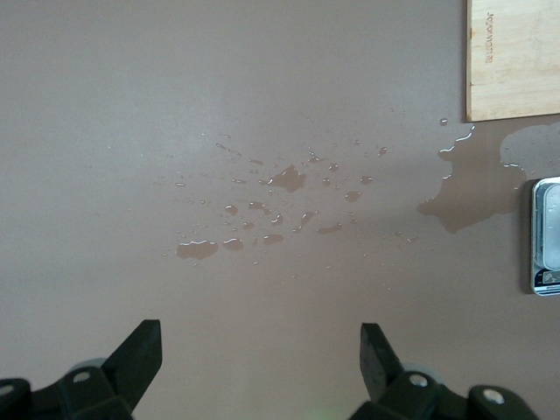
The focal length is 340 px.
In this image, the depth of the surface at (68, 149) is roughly 22 in.
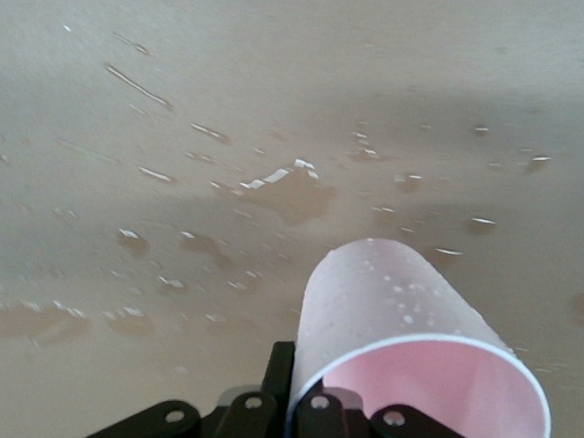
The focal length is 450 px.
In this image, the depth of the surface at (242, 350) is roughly 13 in.
